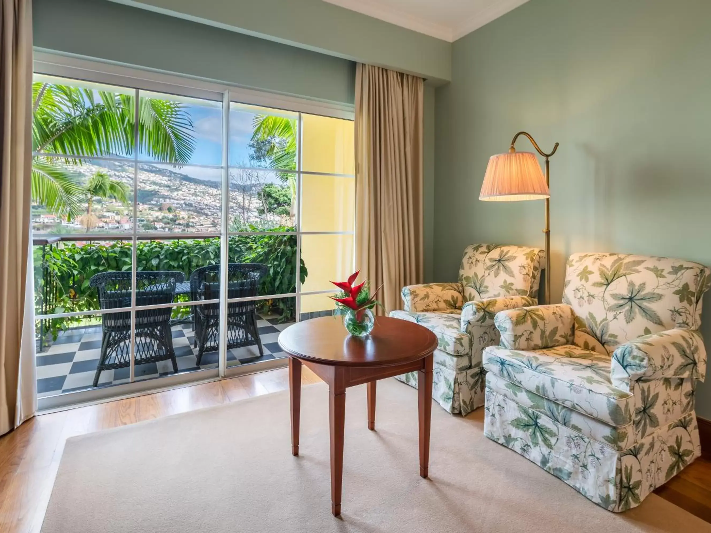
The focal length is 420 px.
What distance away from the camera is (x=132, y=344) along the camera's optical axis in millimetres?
2733

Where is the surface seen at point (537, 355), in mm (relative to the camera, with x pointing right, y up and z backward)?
(867, -425, -1974)

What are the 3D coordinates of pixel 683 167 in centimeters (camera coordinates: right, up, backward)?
(168, 51, -211)

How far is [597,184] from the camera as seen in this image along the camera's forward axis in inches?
98.6

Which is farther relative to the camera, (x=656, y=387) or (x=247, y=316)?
(x=247, y=316)

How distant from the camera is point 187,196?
285 cm

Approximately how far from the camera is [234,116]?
2.97m

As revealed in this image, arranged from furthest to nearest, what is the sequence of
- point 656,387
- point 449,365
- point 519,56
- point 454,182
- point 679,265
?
point 454,182
point 519,56
point 449,365
point 679,265
point 656,387

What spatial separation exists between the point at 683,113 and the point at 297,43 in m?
2.32

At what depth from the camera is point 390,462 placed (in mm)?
1922

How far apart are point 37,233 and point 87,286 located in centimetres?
40

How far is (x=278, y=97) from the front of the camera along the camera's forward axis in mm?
3066

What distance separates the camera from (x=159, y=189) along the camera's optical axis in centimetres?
275

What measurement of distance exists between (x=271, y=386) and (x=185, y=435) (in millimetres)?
743

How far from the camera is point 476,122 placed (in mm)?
3316

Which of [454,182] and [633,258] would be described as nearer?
[633,258]

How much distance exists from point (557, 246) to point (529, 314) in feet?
2.76

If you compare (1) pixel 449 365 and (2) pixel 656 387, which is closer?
(2) pixel 656 387

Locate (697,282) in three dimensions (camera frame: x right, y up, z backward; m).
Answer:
(1.57, -0.07, -1.89)

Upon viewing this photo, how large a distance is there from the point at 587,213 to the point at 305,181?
6.53 ft

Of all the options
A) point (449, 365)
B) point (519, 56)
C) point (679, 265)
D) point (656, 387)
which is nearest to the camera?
point (656, 387)

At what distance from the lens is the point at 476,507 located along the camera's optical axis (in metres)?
1.62

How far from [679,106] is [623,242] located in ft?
2.44
